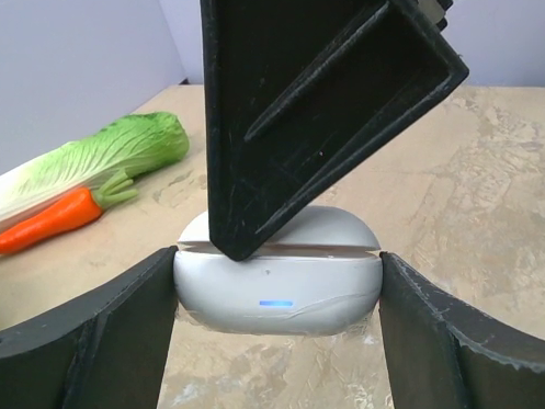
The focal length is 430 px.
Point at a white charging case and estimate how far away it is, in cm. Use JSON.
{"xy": [313, 281], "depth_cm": 12.7}
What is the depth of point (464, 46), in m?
0.642
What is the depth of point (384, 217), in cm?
43.8
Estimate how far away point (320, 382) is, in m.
0.312
